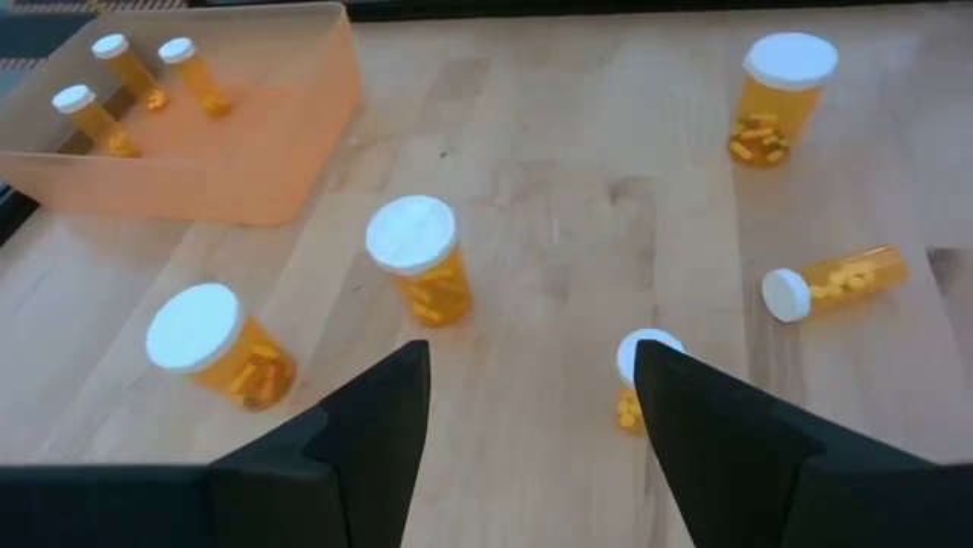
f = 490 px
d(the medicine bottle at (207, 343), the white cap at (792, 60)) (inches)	13.2
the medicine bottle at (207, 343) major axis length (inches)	2.9
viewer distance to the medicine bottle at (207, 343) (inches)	8.6
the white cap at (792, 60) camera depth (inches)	10.6
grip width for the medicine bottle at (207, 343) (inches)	1.7
